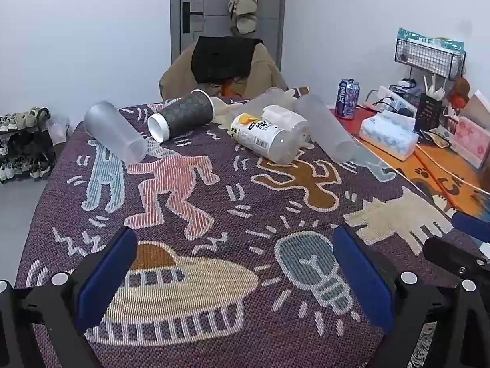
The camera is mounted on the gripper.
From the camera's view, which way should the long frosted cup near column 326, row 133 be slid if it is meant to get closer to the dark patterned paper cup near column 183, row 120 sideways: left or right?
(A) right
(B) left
B
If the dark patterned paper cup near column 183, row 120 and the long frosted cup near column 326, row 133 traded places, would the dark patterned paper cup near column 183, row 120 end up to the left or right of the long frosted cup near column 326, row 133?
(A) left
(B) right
B
